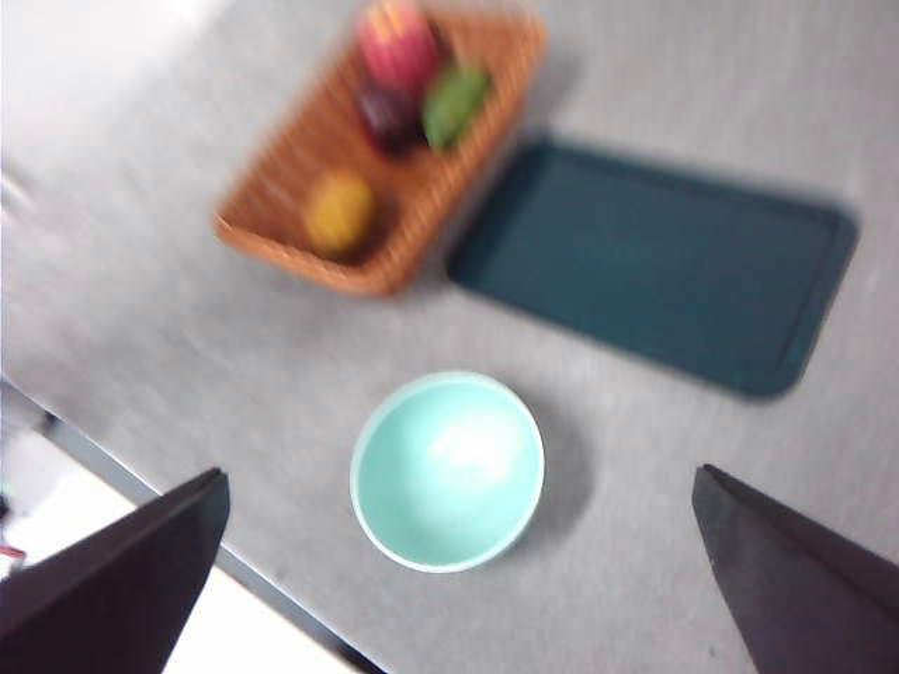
- Please say if the bowl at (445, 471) is on the left or right of the tool.
- Left.
- Fingertips to the golden fruit, what's the distance in inches?
- ~16.4 inches.
- How much further along its pointing direction must the tool tip go to reach the level of the bowl in inches?
- ~10.3 inches.
